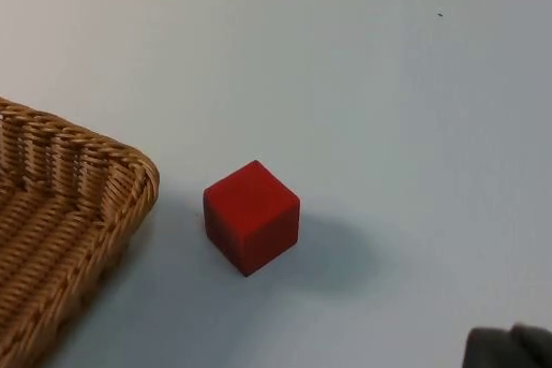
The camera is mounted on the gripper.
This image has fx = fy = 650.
Measure the width of the cube at pixel <252, 217> from the image.
1) 0.028 m 2) 0.070 m 3) 0.044 m
Answer: 2
Estimate depth: the cube at pixel <252, 217>.
1) 0.441 m 2) 1.371 m 3) 0.250 m 4) 0.778 m
Answer: 1
